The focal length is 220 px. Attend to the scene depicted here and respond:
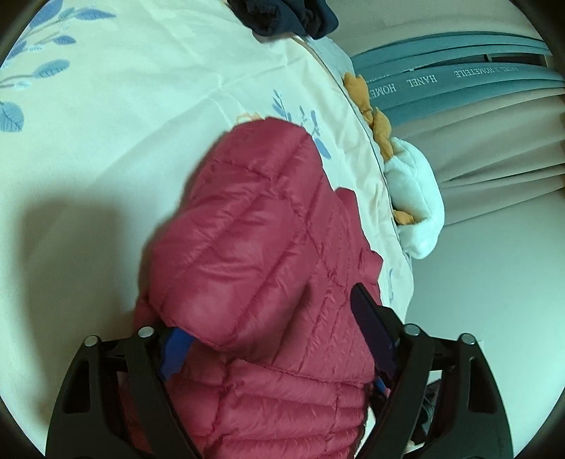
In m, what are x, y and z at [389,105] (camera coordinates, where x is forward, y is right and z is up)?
(0.914, 0.583, 0.664)

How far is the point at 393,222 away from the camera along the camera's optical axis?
63.7 cm

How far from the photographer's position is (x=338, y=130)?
1.382 feet

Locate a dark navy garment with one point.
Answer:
(283,15)

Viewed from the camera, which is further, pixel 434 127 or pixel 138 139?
pixel 434 127

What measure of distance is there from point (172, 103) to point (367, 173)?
458 mm

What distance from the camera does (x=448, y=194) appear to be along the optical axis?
1095 mm

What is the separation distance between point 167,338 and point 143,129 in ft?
0.388

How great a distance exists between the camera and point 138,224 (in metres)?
0.097

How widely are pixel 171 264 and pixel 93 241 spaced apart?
0.044m

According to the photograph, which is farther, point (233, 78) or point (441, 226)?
point (441, 226)

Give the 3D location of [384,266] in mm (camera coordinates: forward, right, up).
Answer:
(586, 311, -110)

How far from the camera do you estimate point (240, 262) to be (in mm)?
99

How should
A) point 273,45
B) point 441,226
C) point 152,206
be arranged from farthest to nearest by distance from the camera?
point 441,226, point 273,45, point 152,206

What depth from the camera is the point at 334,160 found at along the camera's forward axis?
1.325ft

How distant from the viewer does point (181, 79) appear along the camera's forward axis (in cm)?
13.4

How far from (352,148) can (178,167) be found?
0.418 metres

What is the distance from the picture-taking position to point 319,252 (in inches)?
6.66
